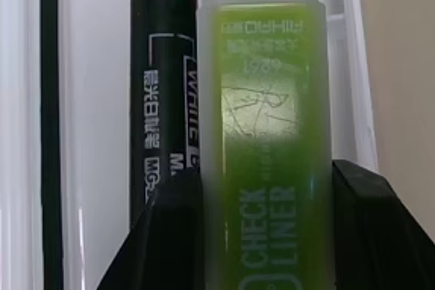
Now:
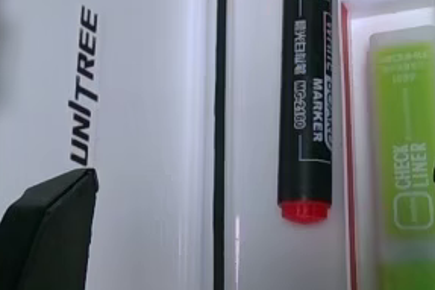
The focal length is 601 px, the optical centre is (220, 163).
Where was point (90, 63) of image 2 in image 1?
out of view
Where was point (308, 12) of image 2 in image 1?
[161, 59]
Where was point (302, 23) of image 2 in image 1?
[153, 75]
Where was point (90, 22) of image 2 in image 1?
out of view
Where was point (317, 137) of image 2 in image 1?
hidden
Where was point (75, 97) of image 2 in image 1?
out of view
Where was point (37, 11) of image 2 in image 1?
out of view
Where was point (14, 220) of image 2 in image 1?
on the gripper
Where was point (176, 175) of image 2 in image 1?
out of view
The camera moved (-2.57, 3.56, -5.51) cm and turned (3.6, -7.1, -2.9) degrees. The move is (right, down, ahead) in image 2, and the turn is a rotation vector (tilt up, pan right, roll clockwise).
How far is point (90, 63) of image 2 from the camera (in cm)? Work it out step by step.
Match in image 1: out of view, so can't triangulate
Estimated depth ≈ 19.7 cm
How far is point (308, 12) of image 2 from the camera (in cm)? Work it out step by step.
Match in image 1: (161, 59)
Lens distortion: small
Without the rotation = (161, 59) rotated by (-3.6, 7.1, 2.9) degrees = (240, 97)
Parallax in y = 97 - 12 = 85 px
Pixels from centre = 97 - 163 = -66 px
Depth = (focal length × move down - pixels from centre × move ahead) / parallax = (601 × 3.56 - (-66) × (-5.51)) / 85 = (2139.56 - 363.66) / 85 = 1775.9 / 85 = 20.9 cm
